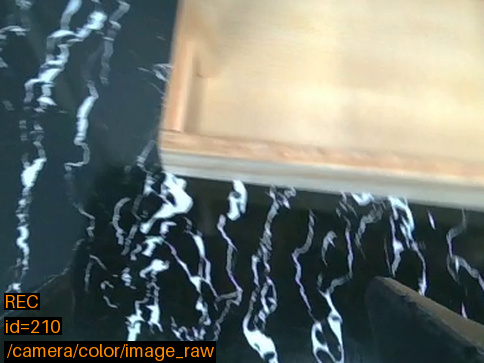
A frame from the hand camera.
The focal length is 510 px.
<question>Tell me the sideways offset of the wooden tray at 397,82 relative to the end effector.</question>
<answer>right by 15.4 cm</answer>
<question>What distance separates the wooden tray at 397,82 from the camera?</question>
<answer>about 46.4 cm</answer>
